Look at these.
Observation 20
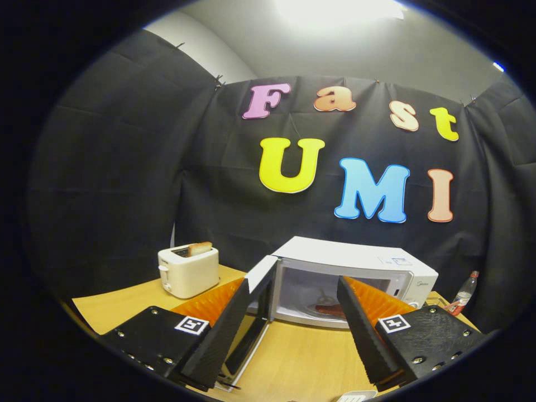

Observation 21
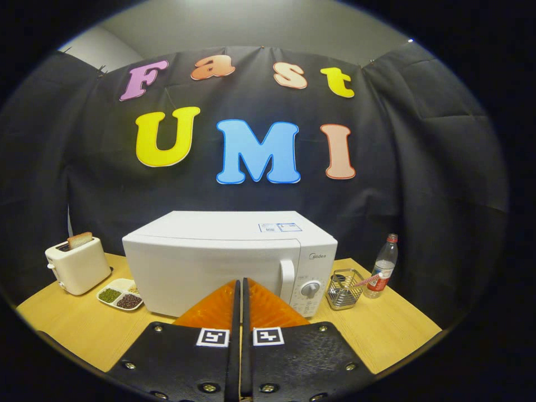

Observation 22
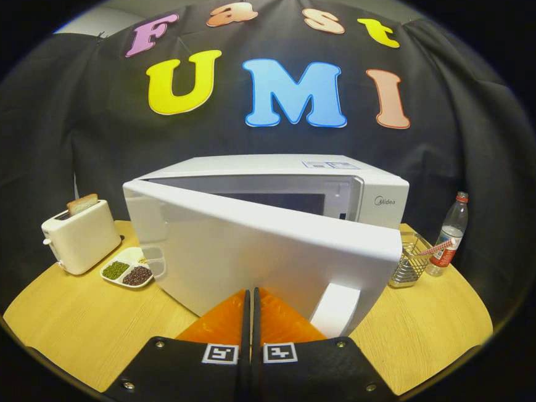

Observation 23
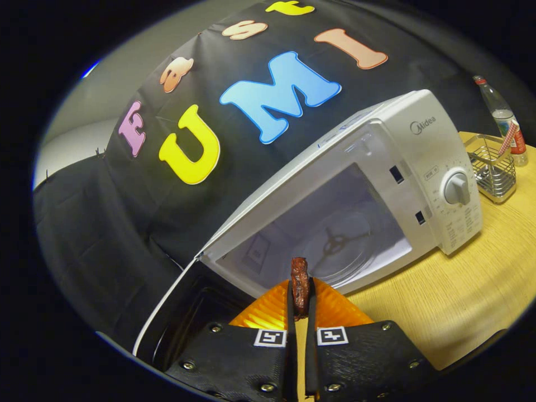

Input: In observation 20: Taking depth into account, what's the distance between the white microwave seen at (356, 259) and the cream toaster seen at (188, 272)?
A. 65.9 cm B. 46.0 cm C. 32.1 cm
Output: B. 46.0 cm
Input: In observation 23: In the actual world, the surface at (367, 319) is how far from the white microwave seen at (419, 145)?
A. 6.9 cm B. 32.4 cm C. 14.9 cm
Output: C. 14.9 cm
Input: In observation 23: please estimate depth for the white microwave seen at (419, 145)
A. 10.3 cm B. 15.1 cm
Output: A. 10.3 cm
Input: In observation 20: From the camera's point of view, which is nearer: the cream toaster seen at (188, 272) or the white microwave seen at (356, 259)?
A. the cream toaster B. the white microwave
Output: B. the white microwave
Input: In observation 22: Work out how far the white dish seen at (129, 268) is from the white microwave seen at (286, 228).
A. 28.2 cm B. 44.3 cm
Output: B. 44.3 cm
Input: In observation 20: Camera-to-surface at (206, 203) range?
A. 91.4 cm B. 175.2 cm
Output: A. 91.4 cm
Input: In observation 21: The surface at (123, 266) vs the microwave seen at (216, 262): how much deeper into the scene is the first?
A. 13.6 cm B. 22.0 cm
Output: B. 22.0 cm
